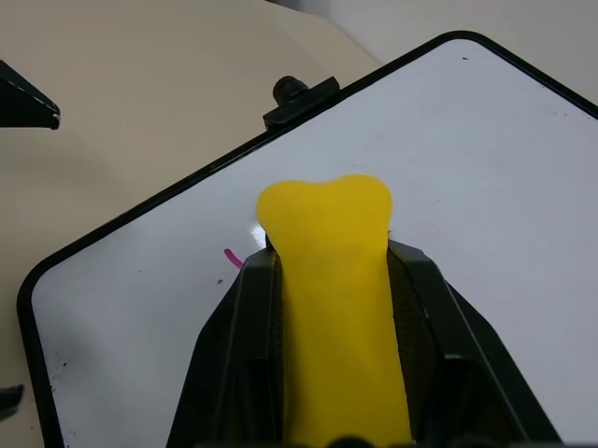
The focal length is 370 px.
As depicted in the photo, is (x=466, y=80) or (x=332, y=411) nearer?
(x=332, y=411)

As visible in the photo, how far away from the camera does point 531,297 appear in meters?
0.105

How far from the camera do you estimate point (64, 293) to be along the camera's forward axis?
4.82 inches

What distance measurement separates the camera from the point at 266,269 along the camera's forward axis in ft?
0.273

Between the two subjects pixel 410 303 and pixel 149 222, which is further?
pixel 149 222

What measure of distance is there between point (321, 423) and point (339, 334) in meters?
0.019

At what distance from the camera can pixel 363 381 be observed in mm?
80

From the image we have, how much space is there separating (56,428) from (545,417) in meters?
0.118

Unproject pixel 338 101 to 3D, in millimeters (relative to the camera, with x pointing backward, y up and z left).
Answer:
(-147, 49, -18)

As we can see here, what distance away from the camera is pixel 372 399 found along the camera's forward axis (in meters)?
0.079

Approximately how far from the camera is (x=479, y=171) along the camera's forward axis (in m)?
0.125

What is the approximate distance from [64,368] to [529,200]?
155 mm

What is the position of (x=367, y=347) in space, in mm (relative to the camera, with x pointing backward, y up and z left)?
(-83, -28, -17)

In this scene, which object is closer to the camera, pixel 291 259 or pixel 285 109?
pixel 291 259

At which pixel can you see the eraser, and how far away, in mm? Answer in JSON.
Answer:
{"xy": [332, 299], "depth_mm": 89}

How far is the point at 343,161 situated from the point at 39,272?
4.54 inches

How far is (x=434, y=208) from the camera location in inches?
4.79

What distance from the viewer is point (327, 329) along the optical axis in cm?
8.6
